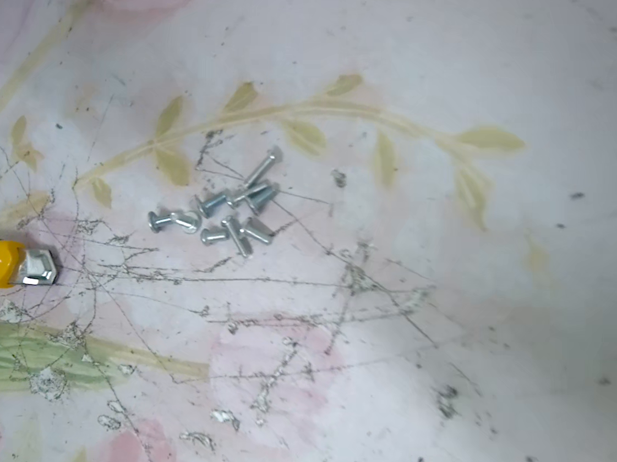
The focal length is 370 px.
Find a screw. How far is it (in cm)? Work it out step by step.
Position in the image: (230, 221)
Opposite edges: (226, 216), (248, 255)
Size in pixels = sqrt((248 - 226)^2 + (255 - 216)^2) = 45 px
Actual size ≈ 2.2 cm
Depth = focal length * actual size / size in pixels = 370 * 2.2 / 45 = 18.1 cm
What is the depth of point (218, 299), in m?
0.20
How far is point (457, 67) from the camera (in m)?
0.18
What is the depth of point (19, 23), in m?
0.25
